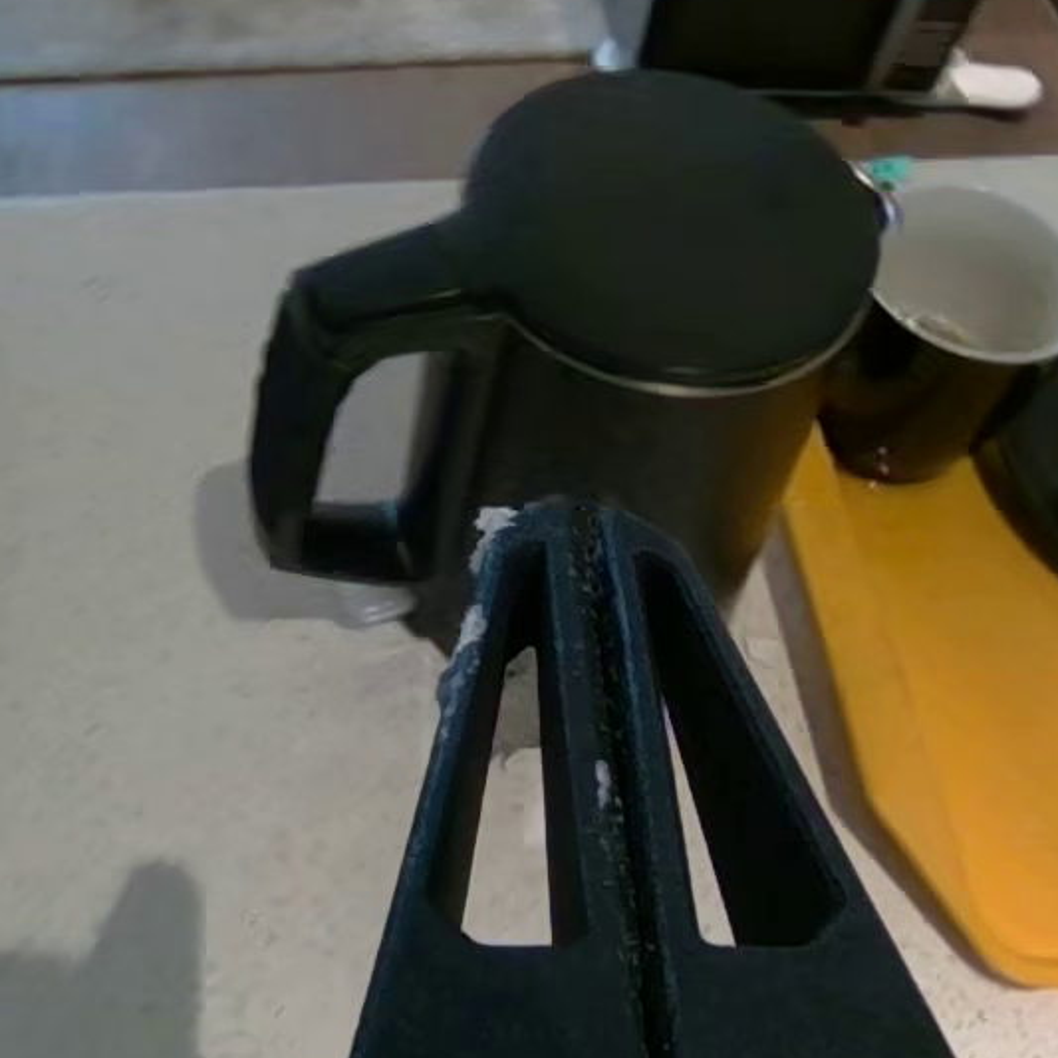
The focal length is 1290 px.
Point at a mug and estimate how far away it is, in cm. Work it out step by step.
Position in the image: (985, 284)
Endpoints: (912, 481), (1013, 201)
Size in pixels = √((1013 - 912)² + (481 - 201)²) = 298 px
Actual size ≈ 11.6 cm
Distance from the camera = focal length × actual size / size in pixels = 1290 × 11.6 / 298 = 50.2 cm
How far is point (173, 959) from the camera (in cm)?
43.0
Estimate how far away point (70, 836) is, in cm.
44.9
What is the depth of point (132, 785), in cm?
46.0
